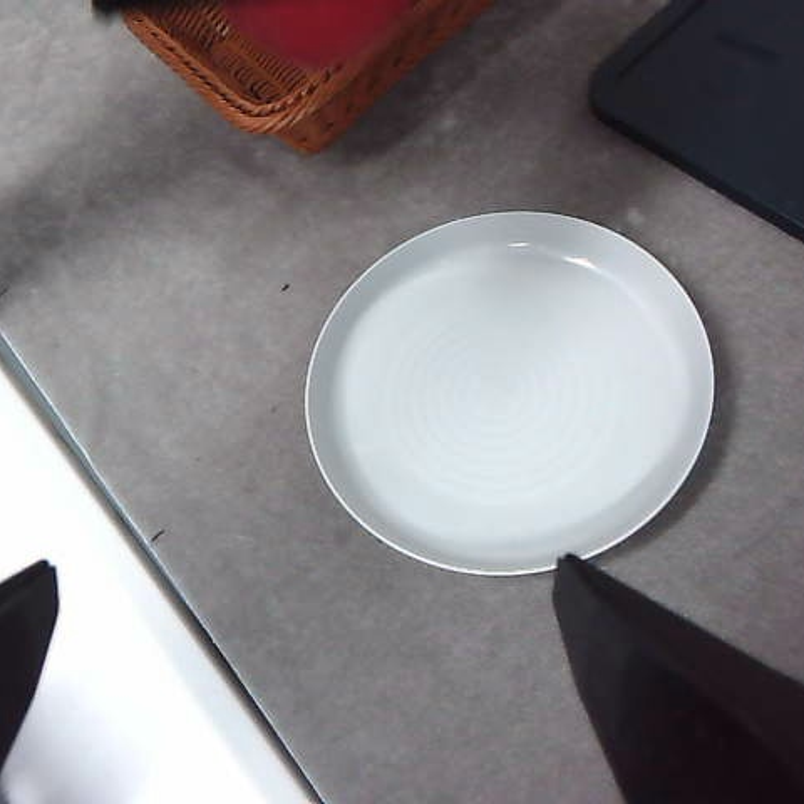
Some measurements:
### Which sideways direction, as seen in the image, moves the gripper toward the tray seen at (737, 92)? Return JSON.
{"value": "right"}

### Find the tray seen at (737, 92) in the image. Is the plate seen at (511, 391) to the right or left of it? Return JSON.
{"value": "left"}

### In which vertical direction within the image would the gripper move away from the tray seen at (737, 92)? Return JSON.
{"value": "down"}

### The plate seen at (511, 391) remains still. In the picture, must the tray seen at (737, 92) travel down or up to get to it? Return JSON.
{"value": "down"}

